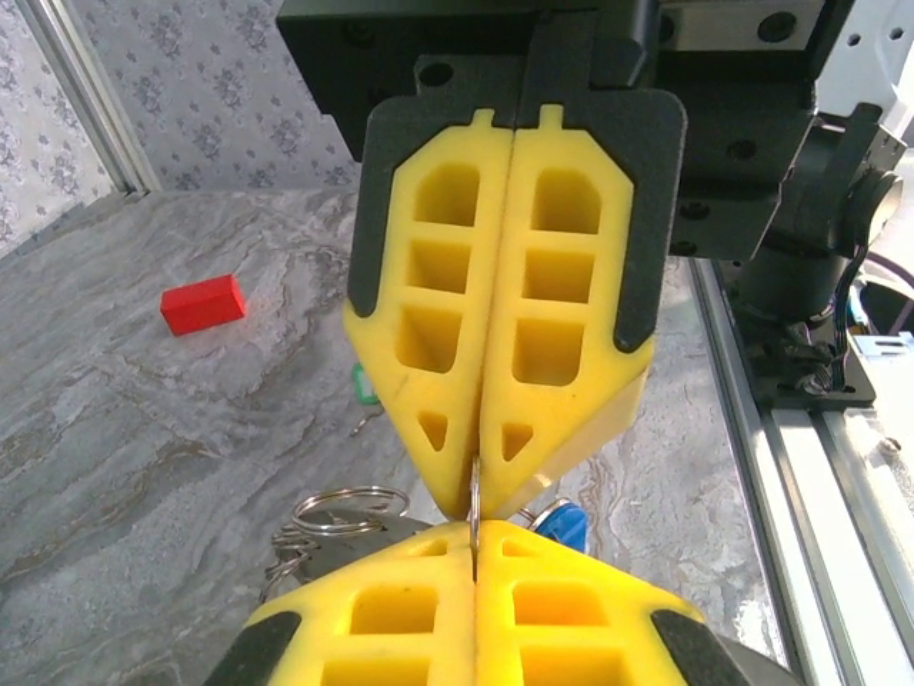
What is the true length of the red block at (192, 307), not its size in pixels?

It comes to about 6.4 centimetres.

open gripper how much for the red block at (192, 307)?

3.7 centimetres wide.

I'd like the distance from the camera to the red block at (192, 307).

Close to 46.5 centimetres.

